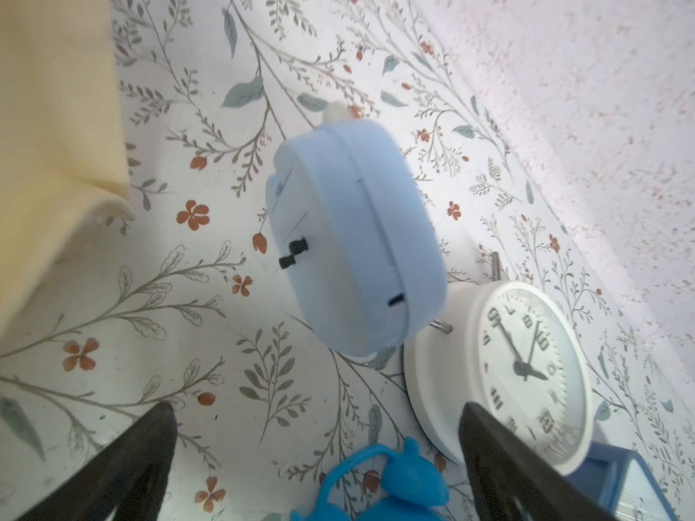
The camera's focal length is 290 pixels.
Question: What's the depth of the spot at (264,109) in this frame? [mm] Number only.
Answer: 198

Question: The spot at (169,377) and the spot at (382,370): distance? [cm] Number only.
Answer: 12.5

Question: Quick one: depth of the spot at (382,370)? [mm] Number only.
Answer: 194

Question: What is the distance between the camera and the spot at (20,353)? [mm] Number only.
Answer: 109

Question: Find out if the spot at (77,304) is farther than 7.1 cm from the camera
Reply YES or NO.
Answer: YES.

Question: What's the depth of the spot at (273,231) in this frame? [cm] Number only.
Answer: 17.4

